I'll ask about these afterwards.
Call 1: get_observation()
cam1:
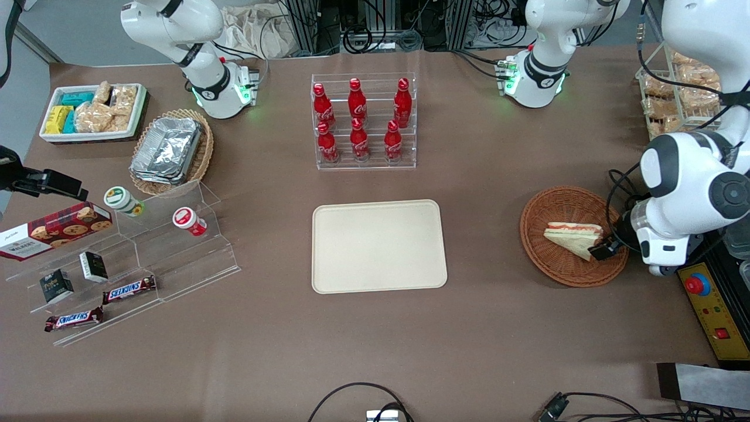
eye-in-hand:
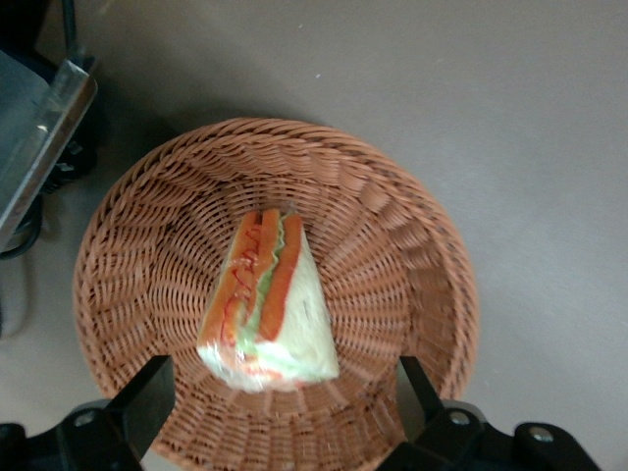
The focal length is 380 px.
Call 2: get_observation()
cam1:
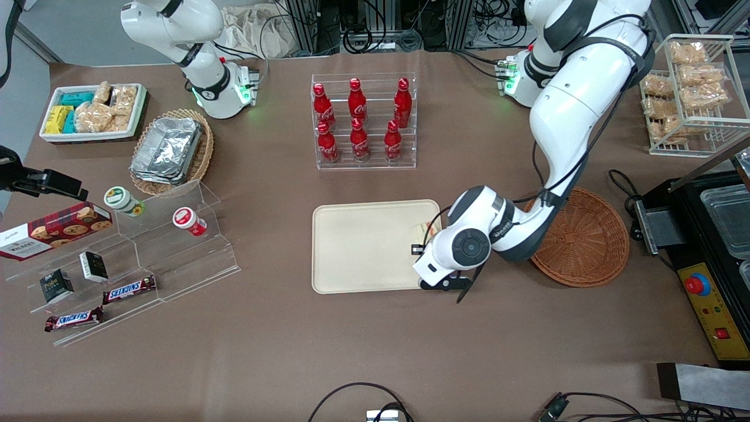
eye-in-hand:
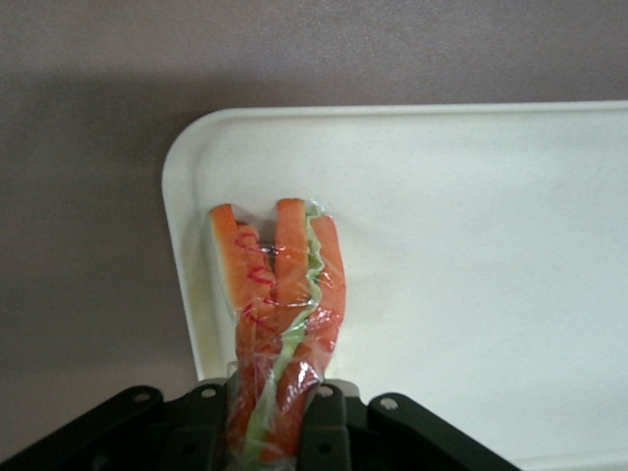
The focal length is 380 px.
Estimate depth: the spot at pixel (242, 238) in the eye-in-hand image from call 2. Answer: The spot at pixel (242, 238) in the eye-in-hand image from call 2 sits about 0.16 m away.
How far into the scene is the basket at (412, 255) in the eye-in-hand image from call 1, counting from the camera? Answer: It's 0.28 m away.
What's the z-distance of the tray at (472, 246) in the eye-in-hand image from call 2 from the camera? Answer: The camera is 0.20 m from the tray at (472, 246) in the eye-in-hand image from call 2.
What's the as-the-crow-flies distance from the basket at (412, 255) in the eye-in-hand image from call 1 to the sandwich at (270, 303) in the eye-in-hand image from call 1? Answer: Roughly 0.13 m in a straight line.
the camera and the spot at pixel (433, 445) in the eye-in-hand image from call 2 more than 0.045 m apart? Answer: Yes
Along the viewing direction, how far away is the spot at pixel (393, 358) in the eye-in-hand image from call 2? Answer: About 0.23 m.
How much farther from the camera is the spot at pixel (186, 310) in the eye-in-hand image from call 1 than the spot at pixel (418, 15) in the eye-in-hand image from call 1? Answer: By about 0.05 m.
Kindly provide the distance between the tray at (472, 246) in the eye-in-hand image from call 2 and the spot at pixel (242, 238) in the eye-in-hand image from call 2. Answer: That's roughly 0.12 m.
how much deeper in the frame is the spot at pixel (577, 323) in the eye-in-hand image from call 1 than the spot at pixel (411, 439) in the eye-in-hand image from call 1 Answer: About 0.19 m further away.
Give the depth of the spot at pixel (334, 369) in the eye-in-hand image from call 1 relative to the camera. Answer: That's 0.28 m.
